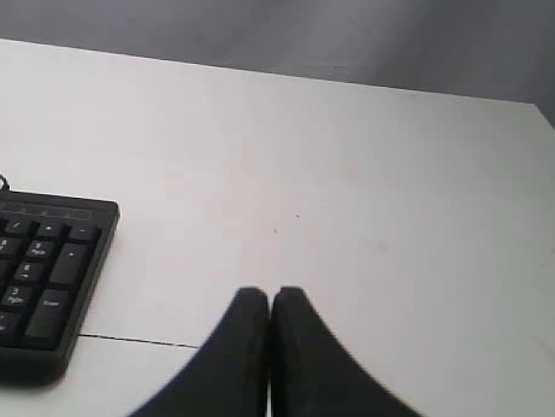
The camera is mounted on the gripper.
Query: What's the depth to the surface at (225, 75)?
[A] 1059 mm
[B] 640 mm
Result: B
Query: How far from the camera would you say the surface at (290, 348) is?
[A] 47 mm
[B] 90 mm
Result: B
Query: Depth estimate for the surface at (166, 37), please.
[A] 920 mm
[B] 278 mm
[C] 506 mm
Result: A
